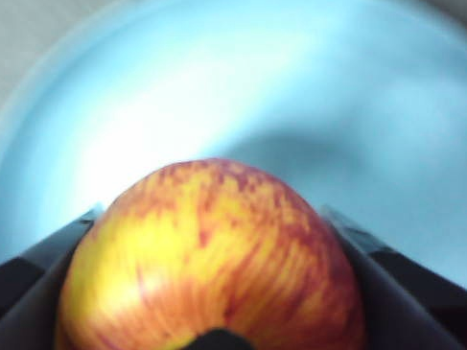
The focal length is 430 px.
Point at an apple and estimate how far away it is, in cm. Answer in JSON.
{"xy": [209, 246], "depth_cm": 7.9}
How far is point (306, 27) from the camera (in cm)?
15.9
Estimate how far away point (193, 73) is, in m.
0.170
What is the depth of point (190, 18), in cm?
16.7
